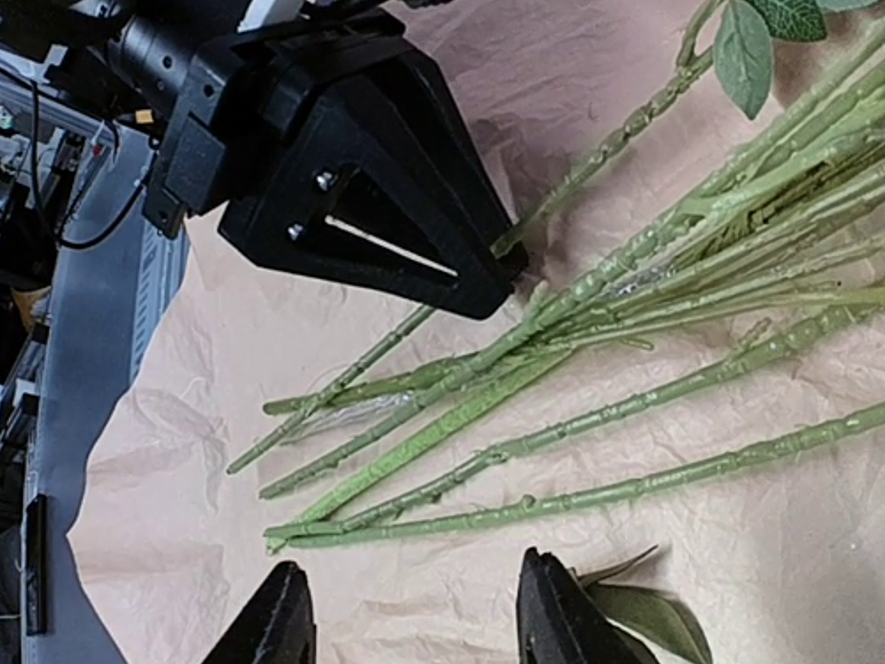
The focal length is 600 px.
Which way do you shift the gripper sideways to narrow the gap between it and the small leaf scrap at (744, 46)? Answer in JSON.
Answer:
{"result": "right"}
Find the wrapping paper at (818, 564) in the image. Is the dark green leaf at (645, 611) to the right or left of it? Answer in JSON.
Answer:
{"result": "left"}
vertically in the picture, does the wrapping paper at (818, 564) go down or up to reach the small leaf scrap? Answer in JSON.
Answer:
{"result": "up"}
To land on the small leaf scrap, should the dark green leaf move up or down on screen? Answer in JSON.
Answer:
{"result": "up"}
Quick check: if the gripper pushes 30 millimeters straight ahead, do the fingertips stop short of the dark green leaf? Answer in JSON.
Answer:
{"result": false}
